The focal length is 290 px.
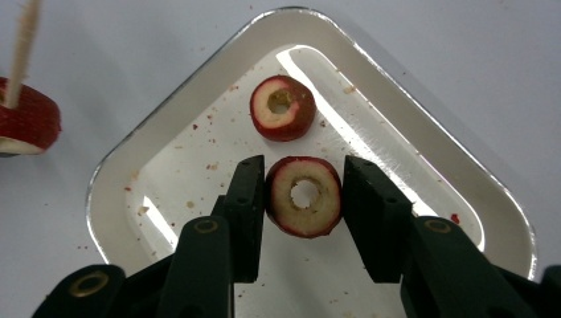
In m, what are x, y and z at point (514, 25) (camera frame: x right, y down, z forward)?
(0.101, -0.057, 0.122)

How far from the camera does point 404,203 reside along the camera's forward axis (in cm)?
6.8

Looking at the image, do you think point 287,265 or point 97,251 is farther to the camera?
point 97,251

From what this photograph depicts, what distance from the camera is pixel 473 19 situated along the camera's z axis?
0.13 m

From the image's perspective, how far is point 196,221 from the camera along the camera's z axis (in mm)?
69

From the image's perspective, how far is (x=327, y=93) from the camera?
136mm

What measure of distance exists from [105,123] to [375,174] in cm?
15.8

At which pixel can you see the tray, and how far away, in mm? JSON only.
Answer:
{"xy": [199, 179], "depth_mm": 145}

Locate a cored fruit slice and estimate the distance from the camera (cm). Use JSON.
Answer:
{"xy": [327, 199], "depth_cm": 8.3}

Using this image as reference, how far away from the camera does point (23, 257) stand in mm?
170

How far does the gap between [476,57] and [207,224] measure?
0.433 ft

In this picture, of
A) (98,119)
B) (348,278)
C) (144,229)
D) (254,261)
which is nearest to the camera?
(254,261)

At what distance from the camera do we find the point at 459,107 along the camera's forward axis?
0.12 meters

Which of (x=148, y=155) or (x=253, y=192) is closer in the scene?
(x=253, y=192)

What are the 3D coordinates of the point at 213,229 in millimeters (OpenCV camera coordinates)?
(-15, 16, 66)

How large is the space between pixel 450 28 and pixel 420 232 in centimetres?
11.0

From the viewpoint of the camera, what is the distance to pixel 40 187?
0.570 ft

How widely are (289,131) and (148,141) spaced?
0.245ft

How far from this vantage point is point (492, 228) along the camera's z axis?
0.11 meters
